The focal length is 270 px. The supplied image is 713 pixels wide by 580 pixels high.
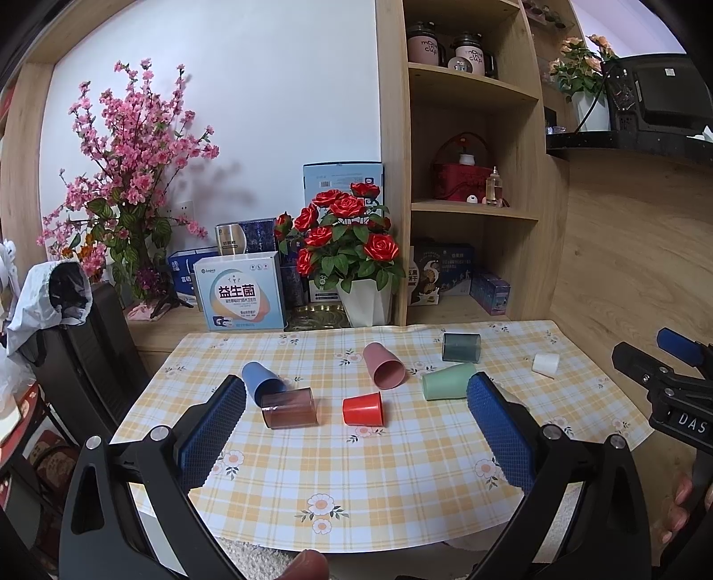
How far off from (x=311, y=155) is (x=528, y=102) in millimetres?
781

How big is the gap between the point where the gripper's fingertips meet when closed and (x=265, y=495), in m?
0.358

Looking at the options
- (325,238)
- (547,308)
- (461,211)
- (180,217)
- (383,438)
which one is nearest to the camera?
(383,438)

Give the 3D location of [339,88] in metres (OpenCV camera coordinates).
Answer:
(-0.057, -0.767, 0.802)

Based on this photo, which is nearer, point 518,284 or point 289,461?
point 289,461

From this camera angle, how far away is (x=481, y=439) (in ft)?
1.352

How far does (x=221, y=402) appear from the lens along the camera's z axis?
0.293 feet

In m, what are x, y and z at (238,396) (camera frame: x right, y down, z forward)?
(-0.050, 0.042, 0.104)

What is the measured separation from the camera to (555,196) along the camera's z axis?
0.629 meters

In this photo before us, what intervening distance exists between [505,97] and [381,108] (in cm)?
42.6

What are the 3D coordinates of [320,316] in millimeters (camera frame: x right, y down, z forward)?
(-120, 67, 934)

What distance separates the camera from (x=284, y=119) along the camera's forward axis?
2.763 feet

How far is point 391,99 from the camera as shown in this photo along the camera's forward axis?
0.646 metres

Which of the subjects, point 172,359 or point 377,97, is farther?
point 377,97

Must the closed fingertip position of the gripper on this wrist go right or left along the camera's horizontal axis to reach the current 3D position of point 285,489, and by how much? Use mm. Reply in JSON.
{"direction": "left", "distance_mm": 107}

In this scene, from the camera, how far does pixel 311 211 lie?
643 mm

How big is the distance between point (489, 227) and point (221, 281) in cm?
98.7

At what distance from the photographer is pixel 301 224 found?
649mm

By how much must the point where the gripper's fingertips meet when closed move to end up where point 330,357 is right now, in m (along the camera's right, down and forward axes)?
(-0.060, 0.117, 0.540)

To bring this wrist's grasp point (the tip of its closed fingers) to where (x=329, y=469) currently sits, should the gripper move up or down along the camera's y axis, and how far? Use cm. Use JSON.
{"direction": "down", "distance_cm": 24.4}

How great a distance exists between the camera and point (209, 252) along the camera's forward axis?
956 millimetres

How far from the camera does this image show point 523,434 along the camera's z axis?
0.222 feet

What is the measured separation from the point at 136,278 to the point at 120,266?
0.321 ft

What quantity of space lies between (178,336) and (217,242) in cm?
35.5

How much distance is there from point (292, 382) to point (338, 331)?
0.783 ft

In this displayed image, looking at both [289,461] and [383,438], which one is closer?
[289,461]

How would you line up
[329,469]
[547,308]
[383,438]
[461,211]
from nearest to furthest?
1. [329,469]
2. [383,438]
3. [461,211]
4. [547,308]
